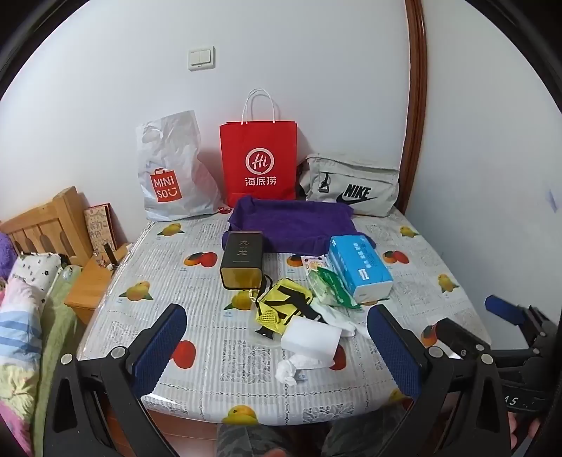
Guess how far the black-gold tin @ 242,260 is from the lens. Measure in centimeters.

Looks like 40.5 centimeters.

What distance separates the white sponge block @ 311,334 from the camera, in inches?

11.5 inches from the camera.

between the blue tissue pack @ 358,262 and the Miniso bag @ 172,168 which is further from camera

The Miniso bag is farther.

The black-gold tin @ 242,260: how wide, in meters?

Around 0.080 meters across.

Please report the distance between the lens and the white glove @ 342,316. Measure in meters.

Looks like 0.357 meters.

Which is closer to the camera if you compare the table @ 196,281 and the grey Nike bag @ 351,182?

Closer: the table

